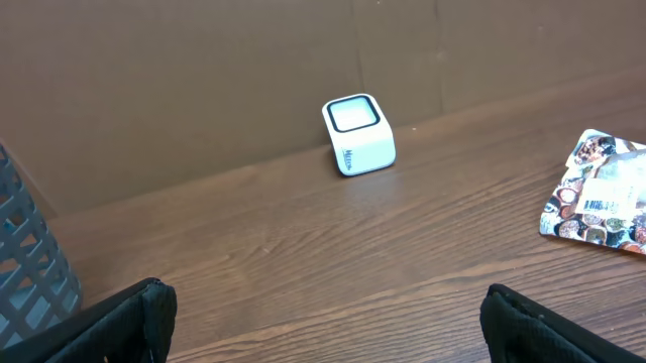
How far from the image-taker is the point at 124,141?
0.605 meters

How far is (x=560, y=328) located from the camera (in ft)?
0.221

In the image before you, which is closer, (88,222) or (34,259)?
(34,259)

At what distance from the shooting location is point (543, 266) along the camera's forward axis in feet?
0.954

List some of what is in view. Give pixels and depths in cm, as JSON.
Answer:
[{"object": "printed card", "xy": [601, 192], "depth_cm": 30.8}]

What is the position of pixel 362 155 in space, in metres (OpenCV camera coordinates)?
(0.058, -0.040, 0.489)

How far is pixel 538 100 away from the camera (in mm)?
597

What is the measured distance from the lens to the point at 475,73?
24.27 inches

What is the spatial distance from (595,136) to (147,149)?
0.684 metres

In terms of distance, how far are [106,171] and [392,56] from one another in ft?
1.907

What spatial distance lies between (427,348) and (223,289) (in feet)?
0.703

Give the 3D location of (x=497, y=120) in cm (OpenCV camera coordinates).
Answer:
(29.9, -10.7, 56.4)

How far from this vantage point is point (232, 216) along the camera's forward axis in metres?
0.483

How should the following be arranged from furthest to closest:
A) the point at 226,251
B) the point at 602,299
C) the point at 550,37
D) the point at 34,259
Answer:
the point at 550,37
the point at 226,251
the point at 34,259
the point at 602,299

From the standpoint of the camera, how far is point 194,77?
0.564 m

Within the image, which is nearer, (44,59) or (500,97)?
(44,59)

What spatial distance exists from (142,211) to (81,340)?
56.5cm

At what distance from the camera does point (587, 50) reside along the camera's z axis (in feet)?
2.051
